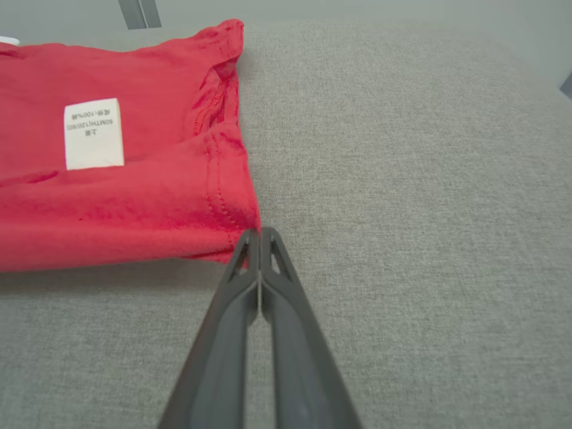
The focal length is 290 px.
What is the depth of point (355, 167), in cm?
18.0
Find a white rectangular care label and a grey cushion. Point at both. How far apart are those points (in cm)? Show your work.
White rectangular care label: at (94, 152), depth ~ 17.9 cm
Grey cushion: at (441, 176), depth ~ 17.5 cm
Difference across the image ~ 21.0 cm
Depth difference = 17.9 - 17.5 = 0.4 cm
Total distance = sqrt(difference across the image**2 + depth difference**2) = sqrt(21.0**2 + 0.4**2) = 21.0 cm
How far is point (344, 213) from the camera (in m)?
0.161
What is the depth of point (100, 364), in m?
0.127
